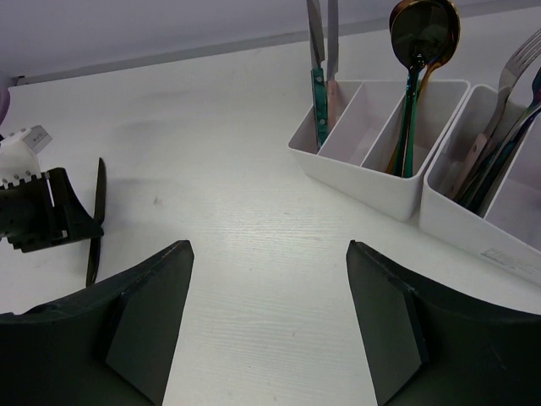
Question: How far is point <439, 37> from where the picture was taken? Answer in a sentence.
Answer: The camera is 24.0 cm from point <439, 37>.

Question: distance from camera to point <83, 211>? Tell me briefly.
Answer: About 46.0 cm from the camera.

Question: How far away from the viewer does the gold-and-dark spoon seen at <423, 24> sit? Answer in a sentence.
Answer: I'd estimate 23.8 cm.

